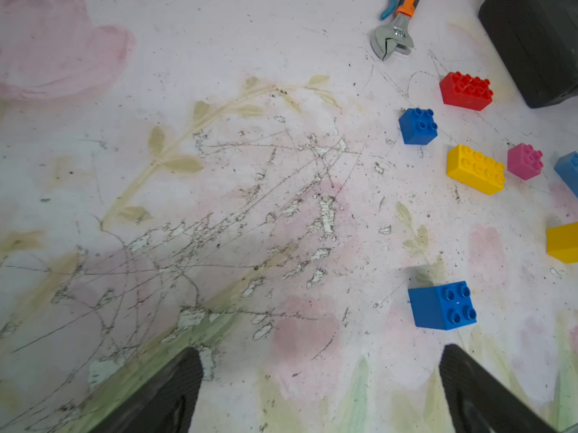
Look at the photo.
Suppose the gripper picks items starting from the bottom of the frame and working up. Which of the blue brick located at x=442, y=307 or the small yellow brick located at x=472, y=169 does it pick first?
The blue brick

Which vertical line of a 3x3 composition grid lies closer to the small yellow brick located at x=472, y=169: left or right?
Right

